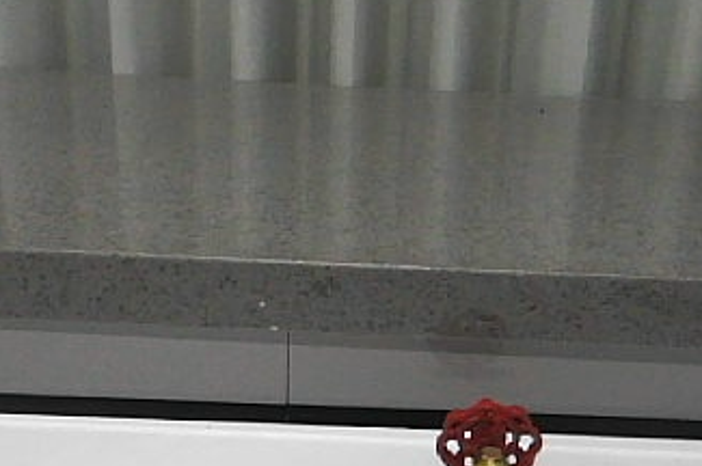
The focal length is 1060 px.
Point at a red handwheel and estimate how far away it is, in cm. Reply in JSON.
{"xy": [491, 432], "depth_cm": 52.8}
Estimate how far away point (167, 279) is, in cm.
56.7
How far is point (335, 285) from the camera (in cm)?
56.6
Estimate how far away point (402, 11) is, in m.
1.093
